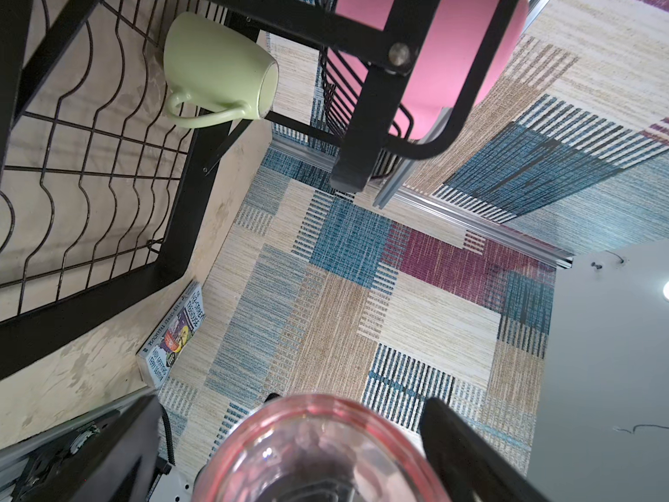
Check if point [51, 214] is closer to camera than point [615, 415].
(A) Yes (B) No
=> A
Next, the distance between point [32, 360] and point [51, 214].
(A) 11.6 cm (B) 6.7 cm (C) 35.0 cm (D) 20.1 cm
=> A
How far off is point [32, 360] from whoever took this picture?
(A) 19.9 cm (B) 43.3 cm (C) 29.3 cm (D) 13.4 cm
=> A
What's the distance from my viewpoint to point [147, 57]?
(A) 26.5 cm (B) 38.9 cm
=> A
Estimate depth: point [369, 130].
(A) 86.8 cm (B) 24.8 cm (C) 13.3 cm (D) 46.4 cm
=> C
